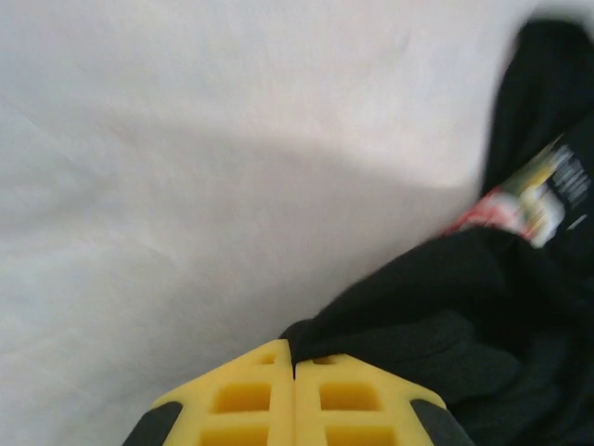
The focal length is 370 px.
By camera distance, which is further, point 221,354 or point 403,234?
point 403,234

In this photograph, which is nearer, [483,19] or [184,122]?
[184,122]

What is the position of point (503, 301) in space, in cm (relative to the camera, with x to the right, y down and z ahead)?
(11.8, 4.3, 20.1)

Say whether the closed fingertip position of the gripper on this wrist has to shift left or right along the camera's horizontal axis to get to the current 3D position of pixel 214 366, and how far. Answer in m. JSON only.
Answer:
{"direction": "left", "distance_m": 0.044}

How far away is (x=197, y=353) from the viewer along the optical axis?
20.2 cm

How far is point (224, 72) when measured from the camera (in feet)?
0.790

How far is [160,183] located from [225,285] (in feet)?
0.236

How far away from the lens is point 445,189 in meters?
0.265

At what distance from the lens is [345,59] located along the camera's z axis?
0.876 feet

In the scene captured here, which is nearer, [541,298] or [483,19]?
[541,298]

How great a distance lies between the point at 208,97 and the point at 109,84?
59 mm

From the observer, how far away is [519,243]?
0.215 meters

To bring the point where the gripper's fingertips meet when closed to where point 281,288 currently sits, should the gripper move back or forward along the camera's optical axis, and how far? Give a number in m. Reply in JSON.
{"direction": "forward", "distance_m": 0.128}

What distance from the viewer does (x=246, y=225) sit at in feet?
0.733

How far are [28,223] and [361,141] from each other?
0.684 feet

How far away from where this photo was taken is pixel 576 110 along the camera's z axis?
0.975 ft

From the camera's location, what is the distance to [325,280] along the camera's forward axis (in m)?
0.228

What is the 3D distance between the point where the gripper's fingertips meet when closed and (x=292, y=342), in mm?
9

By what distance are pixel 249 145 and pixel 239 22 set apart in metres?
0.091

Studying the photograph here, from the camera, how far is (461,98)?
0.286 m

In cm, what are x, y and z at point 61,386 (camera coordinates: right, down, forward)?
(-11.7, 8.3, 18.3)

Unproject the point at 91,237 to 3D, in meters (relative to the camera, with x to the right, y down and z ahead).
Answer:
(-0.111, 0.007, 0.201)

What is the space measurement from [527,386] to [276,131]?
7.93 inches

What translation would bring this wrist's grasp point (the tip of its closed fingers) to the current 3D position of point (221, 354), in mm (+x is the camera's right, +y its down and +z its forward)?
(-40, 38, 112)

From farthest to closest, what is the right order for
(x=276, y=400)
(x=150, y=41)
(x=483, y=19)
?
1. (x=483, y=19)
2. (x=150, y=41)
3. (x=276, y=400)

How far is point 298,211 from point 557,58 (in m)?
0.274

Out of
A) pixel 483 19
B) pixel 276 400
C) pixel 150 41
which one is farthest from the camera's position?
pixel 483 19
